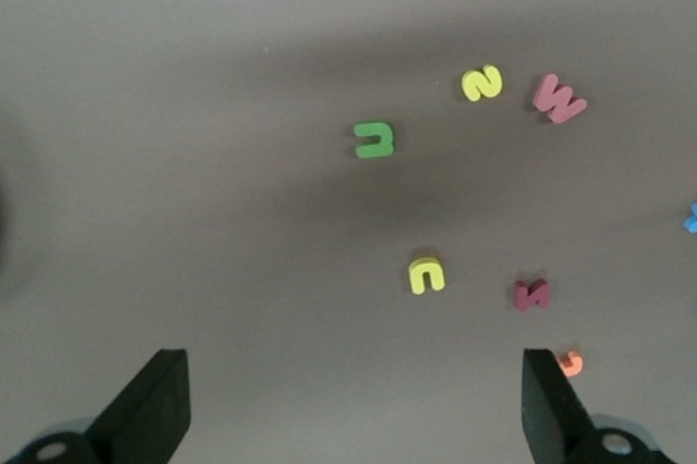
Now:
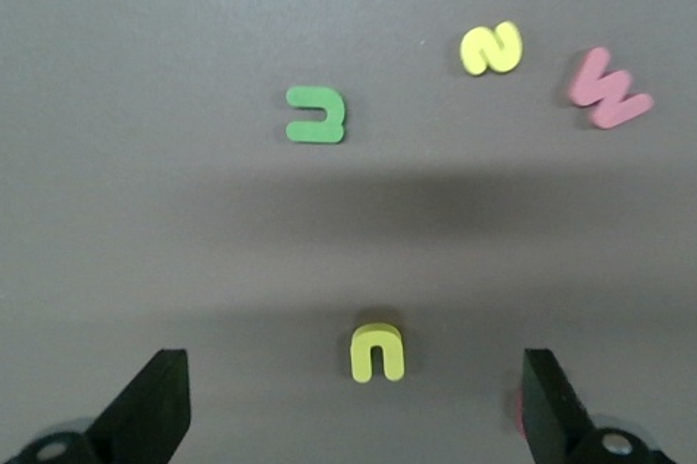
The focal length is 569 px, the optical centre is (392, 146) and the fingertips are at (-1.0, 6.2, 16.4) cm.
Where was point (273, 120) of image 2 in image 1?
[345, 144]
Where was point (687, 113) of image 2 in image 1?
[609, 106]
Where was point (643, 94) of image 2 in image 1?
[581, 99]
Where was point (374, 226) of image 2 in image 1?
[417, 200]
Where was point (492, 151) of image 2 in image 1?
[488, 145]
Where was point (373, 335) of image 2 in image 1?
[423, 266]
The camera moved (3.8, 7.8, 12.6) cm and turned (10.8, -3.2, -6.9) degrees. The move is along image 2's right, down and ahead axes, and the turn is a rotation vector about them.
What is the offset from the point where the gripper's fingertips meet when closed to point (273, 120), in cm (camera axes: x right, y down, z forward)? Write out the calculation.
In image 1: (345, 144)
Lens distortion: small
Corrected for the turn = (345, 144) rotated by (-10.8, 3.2, 6.9) degrees = (370, 248)
Shift in y = 248 - 120 = 128 px
Pixels from centre = 248 - 146 = 102 px
Depth = (focal length * move down - pixels from centre * move ahead) / shift = (569 * 7.8 - 102 * 12.6) / 128 = (4438.2 - 1285.2) / 128 = 3153 / 128 = 24.6 cm
Right of the camera = (x - centre x) * depth / focal length = (273 - 392) * 24.6 / 569 = -5.1 cm
Down from the camera = (y - centre y) * depth / focal length = (120 - 146) * 24.6 / 569 = -1.1 cm
Offset = (right, down, depth) - fingertips = (-5.1, -1.1, 24.6) - (-1.0, 6.2, 16.4) = (-4.1, -7.3, 8.2) cm
Between the fingers? no
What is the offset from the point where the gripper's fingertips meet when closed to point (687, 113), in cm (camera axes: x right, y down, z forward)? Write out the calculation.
In image 1: (609, 106)
Lens distortion: small
Corrected for the turn = (609, 106) rotated by (-10.8, 3.2, 6.9) degrees = (645, 243)
Shift in y = 243 - 113 = 130 px
Pixels from centre = 243 - 146 = 97 px
Depth = (focal length * move down - pixels from centre * move ahead) / shift = (569 * 7.8 - 97 * 12.6) / 130 = (4438.2 - 1222.2) / 130 = 3216 / 130 = 24.7 cm
Right of the camera ≈ 12.9 cm
Down from the camera ≈ -1.5 cm
Offset = (right, down, depth) - fingertips = (12.9, -1.5, 24.7) - (-1.0, 6.2, 16.4) = (13.9, -7.7, 8.3) cm
Between the fingers? no
